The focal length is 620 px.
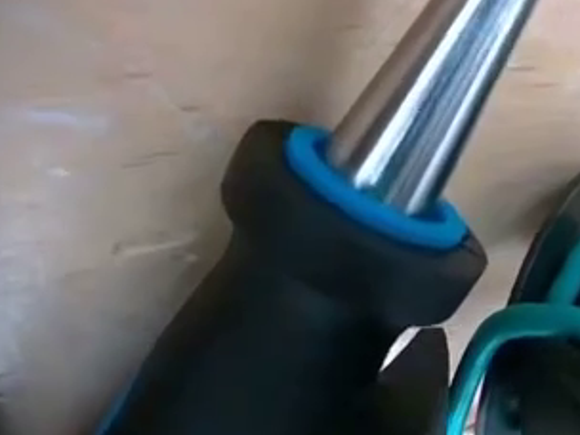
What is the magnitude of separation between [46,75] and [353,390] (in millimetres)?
48

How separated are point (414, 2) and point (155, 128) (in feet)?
0.113

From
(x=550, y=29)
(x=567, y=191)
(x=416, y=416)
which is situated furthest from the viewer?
(x=567, y=191)

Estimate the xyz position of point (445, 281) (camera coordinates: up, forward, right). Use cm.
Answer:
(-0.7, 6.9, 1.8)

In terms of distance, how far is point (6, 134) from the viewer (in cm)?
6.8

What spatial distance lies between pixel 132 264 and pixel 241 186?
2.2 cm

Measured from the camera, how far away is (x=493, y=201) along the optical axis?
108 millimetres

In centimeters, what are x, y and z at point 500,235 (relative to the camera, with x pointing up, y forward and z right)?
(-0.3, 11.5, 4.1)

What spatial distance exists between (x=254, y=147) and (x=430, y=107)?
0.066 ft

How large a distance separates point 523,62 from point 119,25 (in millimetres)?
58

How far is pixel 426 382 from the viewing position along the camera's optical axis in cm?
7.6

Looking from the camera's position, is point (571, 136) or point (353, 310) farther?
point (571, 136)

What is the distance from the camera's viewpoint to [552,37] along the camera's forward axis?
0.090m

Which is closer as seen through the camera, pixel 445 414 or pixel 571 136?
pixel 445 414

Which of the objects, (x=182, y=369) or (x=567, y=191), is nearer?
(x=182, y=369)

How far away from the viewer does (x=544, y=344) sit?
8.5 cm

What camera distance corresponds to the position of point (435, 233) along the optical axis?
71 millimetres

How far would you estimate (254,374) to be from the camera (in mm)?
73

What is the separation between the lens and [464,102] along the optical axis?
0.221 ft

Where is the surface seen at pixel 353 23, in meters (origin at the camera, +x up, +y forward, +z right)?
(0.023, 0.075, 0.008)

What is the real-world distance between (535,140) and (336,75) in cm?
4.4

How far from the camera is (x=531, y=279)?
11.1 centimetres

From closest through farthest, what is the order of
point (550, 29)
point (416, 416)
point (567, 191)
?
point (416, 416), point (550, 29), point (567, 191)
